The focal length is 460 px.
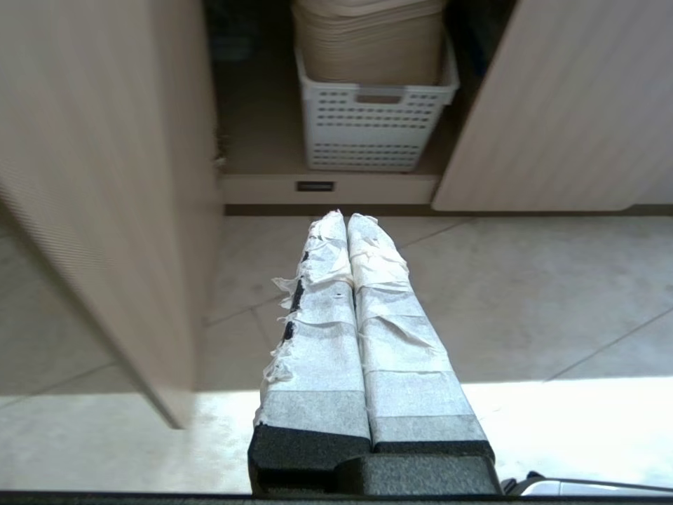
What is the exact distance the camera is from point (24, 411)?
0.641m

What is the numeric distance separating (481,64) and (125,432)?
82.6 centimetres

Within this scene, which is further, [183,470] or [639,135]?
[639,135]

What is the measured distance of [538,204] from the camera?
906 mm

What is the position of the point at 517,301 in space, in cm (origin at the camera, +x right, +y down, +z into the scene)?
(33.1, 9.1, 85.0)

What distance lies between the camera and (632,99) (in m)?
0.700

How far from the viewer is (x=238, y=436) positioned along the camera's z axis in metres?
0.665

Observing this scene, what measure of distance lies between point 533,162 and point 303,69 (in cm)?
42.2

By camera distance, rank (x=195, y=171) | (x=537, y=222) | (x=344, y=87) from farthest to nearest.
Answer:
(x=537, y=222), (x=344, y=87), (x=195, y=171)

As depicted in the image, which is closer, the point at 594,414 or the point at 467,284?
the point at 594,414

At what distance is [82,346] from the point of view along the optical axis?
2.317 feet

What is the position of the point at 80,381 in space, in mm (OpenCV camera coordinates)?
(-400, 202, 675)

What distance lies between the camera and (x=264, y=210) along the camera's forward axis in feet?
2.933

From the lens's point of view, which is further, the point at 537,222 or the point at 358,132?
the point at 537,222

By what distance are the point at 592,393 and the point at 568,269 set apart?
0.802 feet

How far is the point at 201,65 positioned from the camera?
0.627 m

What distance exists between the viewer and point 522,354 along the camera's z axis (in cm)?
79.0

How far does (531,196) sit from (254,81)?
63.1 cm

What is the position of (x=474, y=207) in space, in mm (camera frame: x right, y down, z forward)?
(267, -86, 898)

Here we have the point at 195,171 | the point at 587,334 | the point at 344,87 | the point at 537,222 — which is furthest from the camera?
the point at 537,222

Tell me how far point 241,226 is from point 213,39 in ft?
1.563

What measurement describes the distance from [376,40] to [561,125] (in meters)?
0.321

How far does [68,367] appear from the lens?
68.6cm
